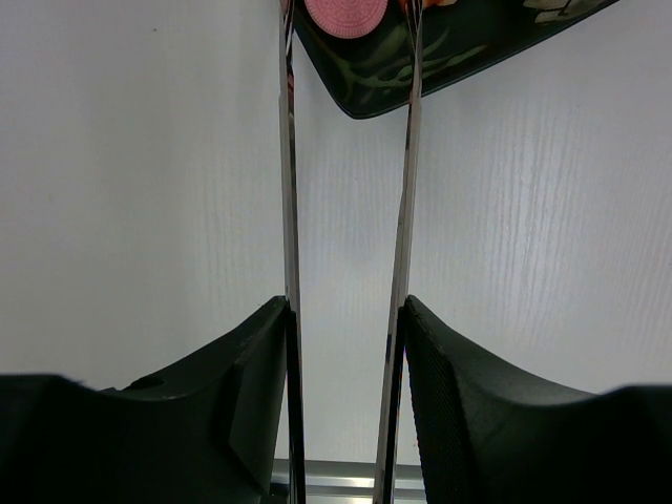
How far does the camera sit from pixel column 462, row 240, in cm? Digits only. 26
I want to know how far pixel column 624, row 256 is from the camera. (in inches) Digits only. 10
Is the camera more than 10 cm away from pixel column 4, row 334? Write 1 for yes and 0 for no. 1
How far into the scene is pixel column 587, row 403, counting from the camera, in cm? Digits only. 4
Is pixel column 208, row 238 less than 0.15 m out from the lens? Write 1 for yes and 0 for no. 0
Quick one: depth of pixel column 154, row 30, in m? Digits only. 0.24
